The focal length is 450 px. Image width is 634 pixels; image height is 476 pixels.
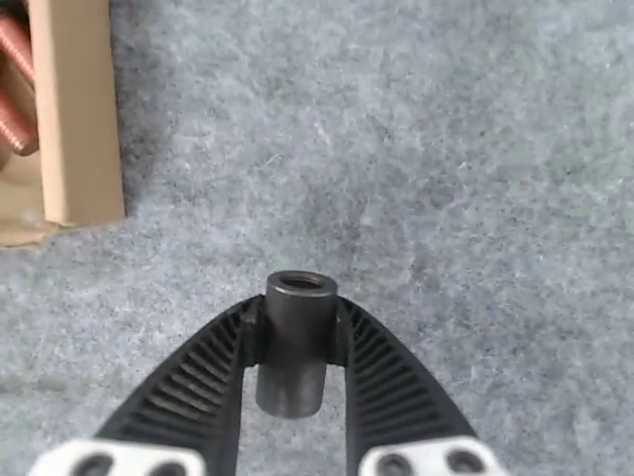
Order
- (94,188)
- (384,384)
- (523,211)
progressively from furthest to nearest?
(523,211), (94,188), (384,384)

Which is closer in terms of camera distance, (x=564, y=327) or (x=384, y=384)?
(x=384, y=384)

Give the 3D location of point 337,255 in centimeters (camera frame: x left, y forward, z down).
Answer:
(-0.4, 15.2, 0.6)

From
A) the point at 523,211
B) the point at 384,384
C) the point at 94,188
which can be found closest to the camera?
the point at 384,384

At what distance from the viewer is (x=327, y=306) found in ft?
0.386

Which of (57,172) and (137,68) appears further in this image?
(137,68)

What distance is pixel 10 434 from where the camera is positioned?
0.156m

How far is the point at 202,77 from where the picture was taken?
0.493 feet

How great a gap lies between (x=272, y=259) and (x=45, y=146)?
7.3 cm

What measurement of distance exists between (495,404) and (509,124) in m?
0.094

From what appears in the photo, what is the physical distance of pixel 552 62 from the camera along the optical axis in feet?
0.484

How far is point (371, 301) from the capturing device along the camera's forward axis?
0.152m

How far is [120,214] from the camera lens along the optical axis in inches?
5.81

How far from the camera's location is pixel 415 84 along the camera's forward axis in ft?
0.486

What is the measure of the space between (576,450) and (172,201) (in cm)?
16.2

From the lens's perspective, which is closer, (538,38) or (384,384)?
(384,384)

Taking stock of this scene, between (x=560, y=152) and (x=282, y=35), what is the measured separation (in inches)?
3.93

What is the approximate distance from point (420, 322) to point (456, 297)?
1.5 centimetres

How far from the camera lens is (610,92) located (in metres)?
0.148

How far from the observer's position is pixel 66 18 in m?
0.117

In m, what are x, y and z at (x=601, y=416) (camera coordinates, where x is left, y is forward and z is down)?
(-0.094, 0.152, 0.060)

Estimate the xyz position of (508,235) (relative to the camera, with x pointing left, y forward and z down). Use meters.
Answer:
(-0.061, 0.150, -0.001)

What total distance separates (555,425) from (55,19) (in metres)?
0.192
